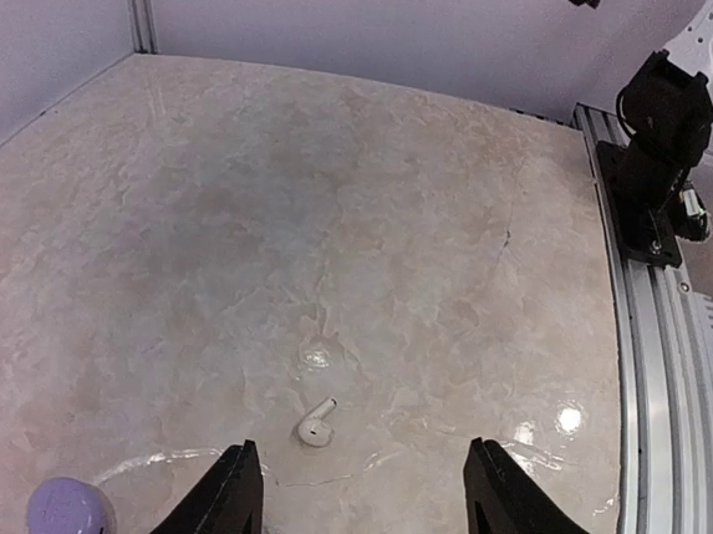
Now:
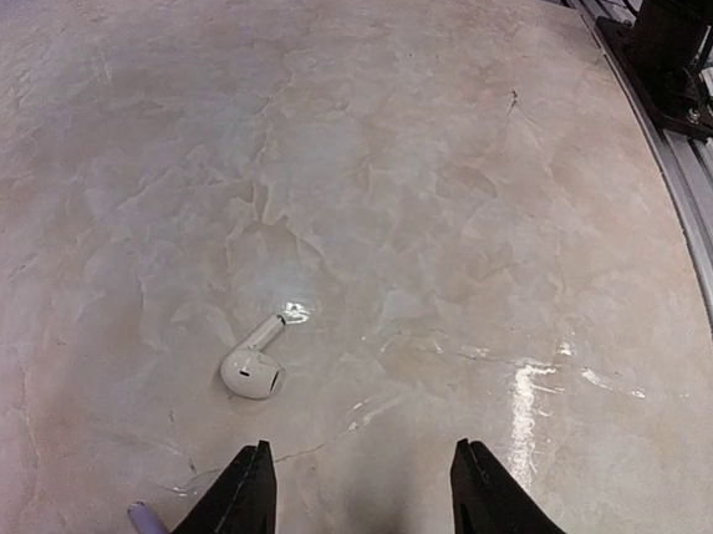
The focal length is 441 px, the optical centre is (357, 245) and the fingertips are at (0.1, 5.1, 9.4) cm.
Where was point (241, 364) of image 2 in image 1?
[311, 427]
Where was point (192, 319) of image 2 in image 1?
[278, 396]
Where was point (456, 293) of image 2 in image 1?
[440, 391]
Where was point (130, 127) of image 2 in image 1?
[223, 244]
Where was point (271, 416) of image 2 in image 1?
[324, 457]
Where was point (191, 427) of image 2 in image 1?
[277, 460]
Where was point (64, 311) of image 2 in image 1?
[189, 383]
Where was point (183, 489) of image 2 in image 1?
[270, 495]
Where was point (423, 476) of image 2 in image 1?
[408, 497]
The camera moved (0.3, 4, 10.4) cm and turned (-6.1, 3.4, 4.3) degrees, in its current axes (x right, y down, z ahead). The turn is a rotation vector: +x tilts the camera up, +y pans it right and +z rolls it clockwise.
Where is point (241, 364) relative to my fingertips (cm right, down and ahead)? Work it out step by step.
In image 1: (311, 427)
Lens distortion: small
Without the rotation = (311, 427) rotated by (6.1, -3.4, -4.3) degrees = (298, 379)
Disparity in x = 298 − 241 = 57 px
Pixels from centre = 298 − 357 = -59 px
Depth = (focal length × move right − pixels from centre × move ahead) ÷ disparity = (441 × 0.3 − (-59) × 10.4) ÷ 57 = (132.3 − (-613.6)) ÷ 57 = 745.9 ÷ 57 = 13.1 cm
Right of the camera ≈ -3.6 cm
Down from the camera ≈ 3.7 cm
From the fingertips = (right, down, depth) − fingertips = (-3.6, 3.7, 13.1) − (0.1, 5.1, 9.4) = (-3.7, -1.4, 3.7) cm
Between the fingers? no
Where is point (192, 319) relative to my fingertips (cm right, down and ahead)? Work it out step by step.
In image 1: (278, 396)
Lens distortion: small
Without the rotation = (278, 396) rotated by (6.1, -3.4, -4.3) degrees = (263, 353)
Disparity in x = 263 − 192 = 71 px
Pixels from centre = 263 − 357 = -94 px
Depth = (focal length × move right − pixels from centre × move ahead) ÷ disparity = (441 × 0.3 − (-94) × 10.4) ÷ 71 = (132.3 − (-977.6)) ÷ 71 = 1109.9 ÷ 71 = 15.6 cm
Right of the camera ≈ -6.2 cm
Down from the camera ≈ 2.7 cm
From the fingertips = (right, down, depth) − fingertips = (-6.2, 2.7, 15.6) − (0.1, 5.1, 9.4) = (-6.3, -2.4, 6.2) cm
Between the fingers? no
